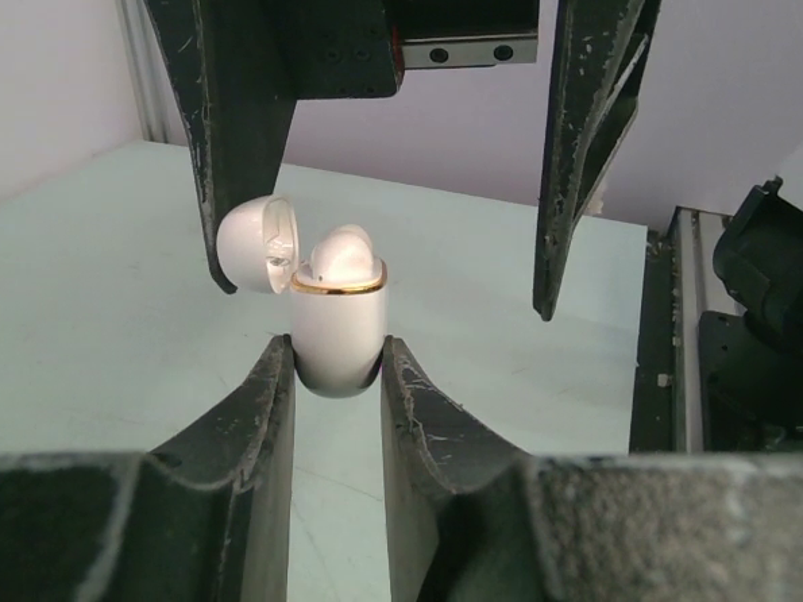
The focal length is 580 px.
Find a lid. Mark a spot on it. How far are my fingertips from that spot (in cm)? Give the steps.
Where the fingertips would meet: at (344, 348), depth: about 14.9 cm
Lid: at (259, 224), depth: about 12.8 cm
Ahead = object depth - fingertip depth = 12.8 - 14.9 = -2.1 cm
Right of the fingertips: about -1.8 cm
Down from the fingertips: about -3.0 cm
Distance = sqrt(ahead^2 + right^2 + down^2) = sqrt((-2.1)^2 + (-1.8)^2 + (-3.0)^2) = 4.1 cm
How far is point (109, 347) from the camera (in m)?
0.461
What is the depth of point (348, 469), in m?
0.361
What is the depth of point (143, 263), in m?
0.568
